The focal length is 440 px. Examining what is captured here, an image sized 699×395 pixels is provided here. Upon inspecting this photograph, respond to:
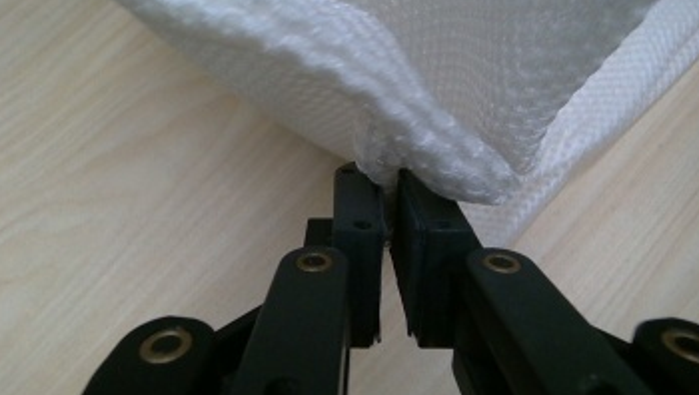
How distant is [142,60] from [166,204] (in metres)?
0.07

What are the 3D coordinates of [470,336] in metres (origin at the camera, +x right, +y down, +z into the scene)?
(0.021, 0.024, 0.075)

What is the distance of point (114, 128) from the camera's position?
17.8cm

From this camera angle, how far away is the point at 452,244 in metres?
0.08

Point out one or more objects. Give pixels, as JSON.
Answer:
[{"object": "white mesh cloth", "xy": [450, 48]}]

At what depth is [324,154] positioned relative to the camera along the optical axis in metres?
0.17

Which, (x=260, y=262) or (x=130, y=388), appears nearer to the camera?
(x=130, y=388)

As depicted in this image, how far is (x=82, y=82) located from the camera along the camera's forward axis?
0.18m

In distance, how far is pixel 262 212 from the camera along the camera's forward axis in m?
0.17

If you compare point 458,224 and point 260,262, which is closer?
point 458,224

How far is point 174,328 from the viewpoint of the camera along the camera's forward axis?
63mm

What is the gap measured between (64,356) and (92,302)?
0.02 m

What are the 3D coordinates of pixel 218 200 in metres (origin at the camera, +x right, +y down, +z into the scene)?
(-0.051, 0.001, 0.168)

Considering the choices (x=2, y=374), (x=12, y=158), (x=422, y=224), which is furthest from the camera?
(x=12, y=158)

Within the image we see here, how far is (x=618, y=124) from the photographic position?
0.17m

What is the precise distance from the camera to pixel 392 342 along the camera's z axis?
15.2 cm

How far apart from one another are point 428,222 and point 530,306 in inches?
0.96
